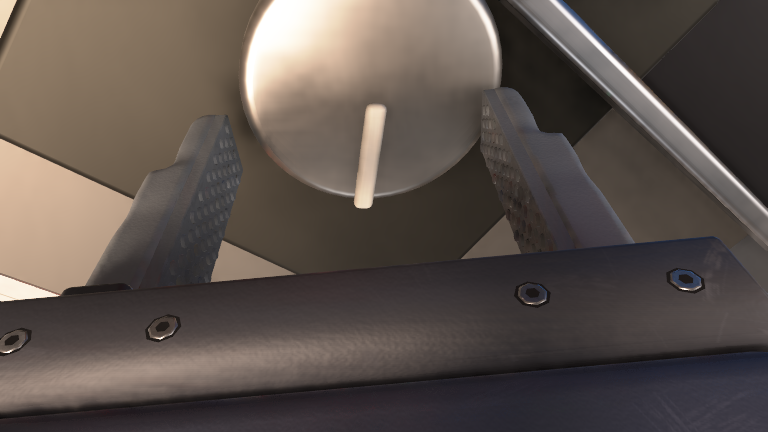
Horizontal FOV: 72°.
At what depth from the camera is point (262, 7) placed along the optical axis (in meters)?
0.135

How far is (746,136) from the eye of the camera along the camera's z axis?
0.722 feet

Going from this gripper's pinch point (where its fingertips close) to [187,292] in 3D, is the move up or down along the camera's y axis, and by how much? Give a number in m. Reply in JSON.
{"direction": "down", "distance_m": 0.037}

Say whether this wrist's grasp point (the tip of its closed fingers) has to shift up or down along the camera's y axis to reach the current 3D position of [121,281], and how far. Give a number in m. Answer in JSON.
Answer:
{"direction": "down", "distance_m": 0.038}

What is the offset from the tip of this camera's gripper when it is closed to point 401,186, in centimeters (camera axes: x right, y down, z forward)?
(1.3, 1.6, 0.9)

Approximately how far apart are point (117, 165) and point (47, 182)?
2.9cm

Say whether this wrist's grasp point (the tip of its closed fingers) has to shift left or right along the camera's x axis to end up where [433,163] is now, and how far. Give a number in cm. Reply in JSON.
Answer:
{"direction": "right", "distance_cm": 2.3}

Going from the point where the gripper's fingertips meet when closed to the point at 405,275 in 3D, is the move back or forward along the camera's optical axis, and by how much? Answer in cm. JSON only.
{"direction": "back", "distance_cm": 8.5}

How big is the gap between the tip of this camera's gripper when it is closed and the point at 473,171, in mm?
62

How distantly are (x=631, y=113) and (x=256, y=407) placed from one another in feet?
0.500

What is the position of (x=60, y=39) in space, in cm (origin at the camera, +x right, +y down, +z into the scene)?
(-9.4, -5.2, 15.6)

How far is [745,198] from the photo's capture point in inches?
7.76

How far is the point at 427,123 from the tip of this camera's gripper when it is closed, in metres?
0.021

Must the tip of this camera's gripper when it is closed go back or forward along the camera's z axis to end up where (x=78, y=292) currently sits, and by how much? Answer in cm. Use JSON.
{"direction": "back", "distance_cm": 6.8}

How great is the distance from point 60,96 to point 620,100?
0.173m

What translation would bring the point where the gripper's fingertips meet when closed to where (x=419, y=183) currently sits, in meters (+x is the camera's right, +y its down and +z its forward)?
(0.019, 0.015, 0.010)

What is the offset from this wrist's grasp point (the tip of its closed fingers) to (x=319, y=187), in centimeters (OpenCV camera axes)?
(-1.2, 1.7, 0.5)

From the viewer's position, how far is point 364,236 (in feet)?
0.706

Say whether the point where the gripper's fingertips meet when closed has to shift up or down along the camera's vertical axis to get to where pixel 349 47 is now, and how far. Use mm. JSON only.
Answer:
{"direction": "up", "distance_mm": 19}

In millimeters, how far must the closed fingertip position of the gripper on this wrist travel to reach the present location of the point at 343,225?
57
